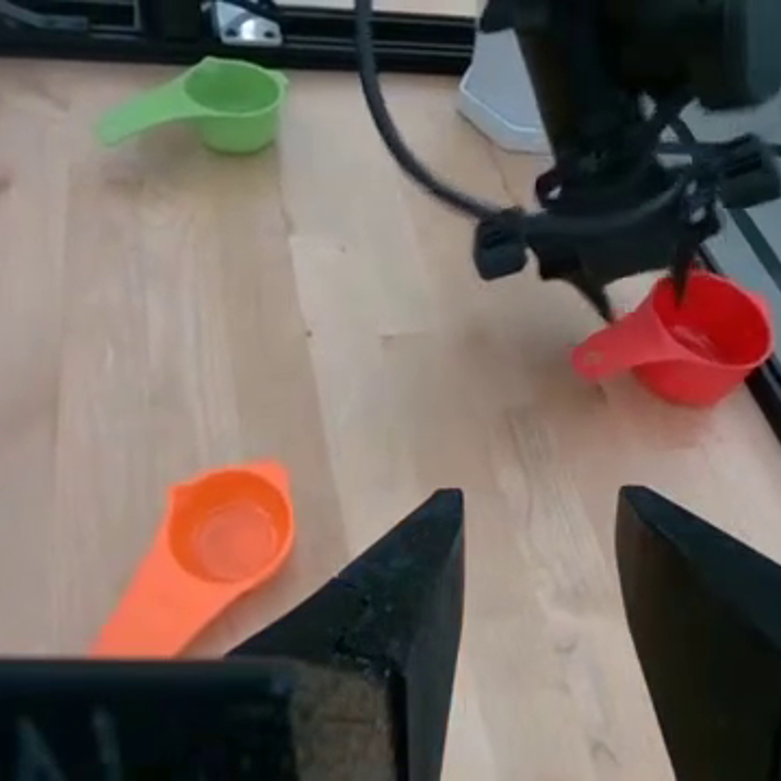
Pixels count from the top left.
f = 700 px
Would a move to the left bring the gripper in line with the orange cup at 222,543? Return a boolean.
true
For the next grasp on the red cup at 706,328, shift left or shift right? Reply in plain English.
I'm going with right.
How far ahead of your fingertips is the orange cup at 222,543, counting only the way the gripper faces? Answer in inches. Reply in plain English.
8.1 in in the pointing direction.
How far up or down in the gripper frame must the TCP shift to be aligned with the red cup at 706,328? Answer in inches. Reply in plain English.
Move the gripper 2.9 in down.
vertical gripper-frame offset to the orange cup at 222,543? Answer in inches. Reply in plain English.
The orange cup at 222,543 is 5.4 in down.
